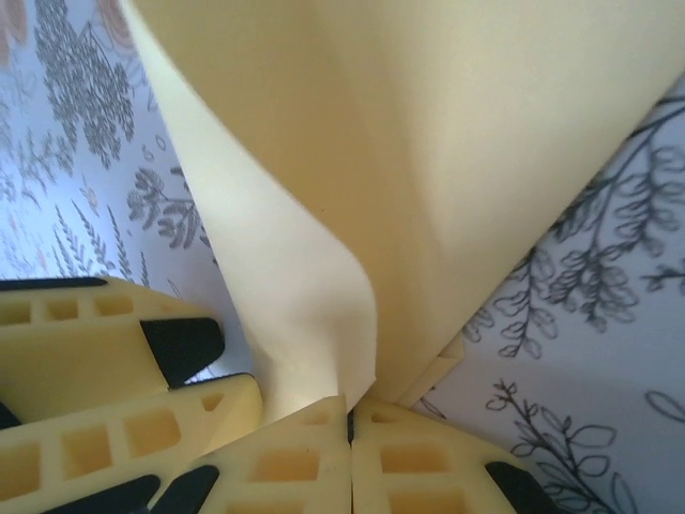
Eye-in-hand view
Wrist image vertical direction from the gripper axis for the paper located at (x=428, y=161):
up
the paper located at (x=428, y=161) z distance from camera (cm):
6
fingertip-to-paper located at (x=428, y=161) lateral offset (cm; use signs: + is right):
+1
